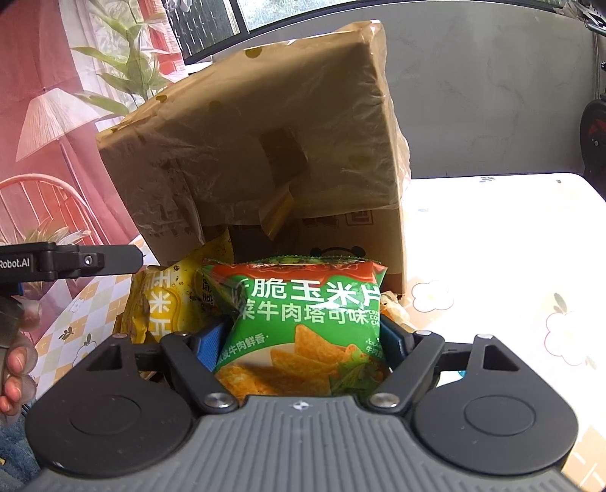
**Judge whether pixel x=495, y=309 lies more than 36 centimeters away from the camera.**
no

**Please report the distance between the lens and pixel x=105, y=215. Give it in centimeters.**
It's about 54.9 centimeters away.

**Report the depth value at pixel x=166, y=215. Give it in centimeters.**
It's about 26.6 centimeters away.

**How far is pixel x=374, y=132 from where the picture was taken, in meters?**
It's 0.158 meters away.

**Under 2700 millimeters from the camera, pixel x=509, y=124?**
yes

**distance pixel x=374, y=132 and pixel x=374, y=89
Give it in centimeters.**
About 2.7 centimeters apart.

